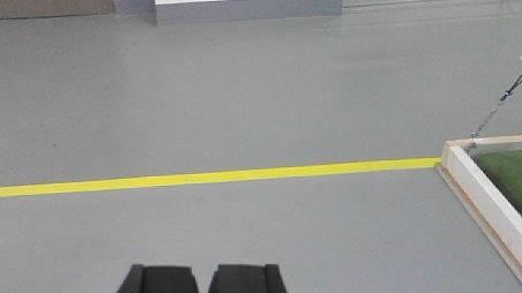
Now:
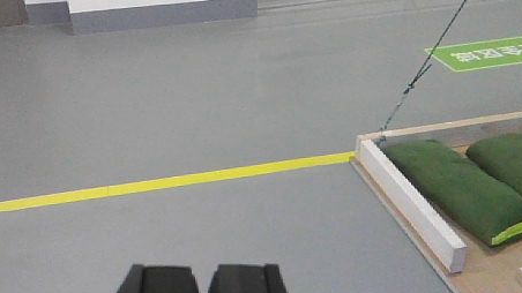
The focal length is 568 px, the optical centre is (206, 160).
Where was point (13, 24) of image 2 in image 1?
[100, 13]
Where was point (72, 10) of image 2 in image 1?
[157, 2]
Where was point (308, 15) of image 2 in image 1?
[396, 15]
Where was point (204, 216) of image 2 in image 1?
[281, 211]
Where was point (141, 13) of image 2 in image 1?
[225, 7]
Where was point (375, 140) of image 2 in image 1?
[465, 146]
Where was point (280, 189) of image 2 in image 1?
[359, 190]
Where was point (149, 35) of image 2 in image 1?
[231, 29]
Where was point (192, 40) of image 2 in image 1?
[274, 36]
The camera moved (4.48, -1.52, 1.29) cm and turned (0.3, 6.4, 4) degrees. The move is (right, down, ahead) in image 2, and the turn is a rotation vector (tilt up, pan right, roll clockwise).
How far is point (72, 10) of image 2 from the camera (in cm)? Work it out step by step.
In image 1: (157, 2)
Lens distortion: small
With the camera's turn undone = (157, 2) rotated by (-0.3, -6.4, -4) degrees = (81, 9)
Disparity in x = 81 - 72 = 9 px, too small to triangulate
Depth by eye ~ 280.7 cm
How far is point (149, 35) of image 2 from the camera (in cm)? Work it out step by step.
In image 1: (231, 29)
Lens distortion: small
With the camera's turn undone = (231, 29) rotated by (-0.3, -6.4, -4) degrees = (158, 33)
Disparity in x = 158 - 149 = 9 px, too small to triangulate
Depth by eye ~ 281.2 cm
